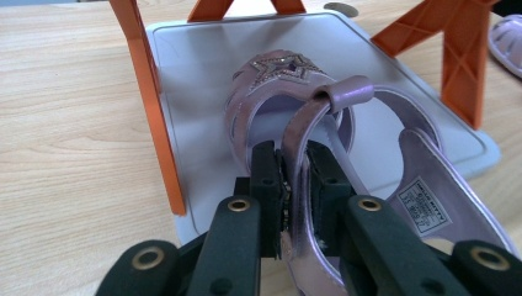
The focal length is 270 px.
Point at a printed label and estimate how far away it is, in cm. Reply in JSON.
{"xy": [425, 209], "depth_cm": 11.4}
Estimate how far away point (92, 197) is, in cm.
16.3
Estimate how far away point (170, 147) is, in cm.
14.1
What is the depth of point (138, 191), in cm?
16.8
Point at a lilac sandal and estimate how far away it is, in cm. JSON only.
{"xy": [307, 117], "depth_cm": 8.9}
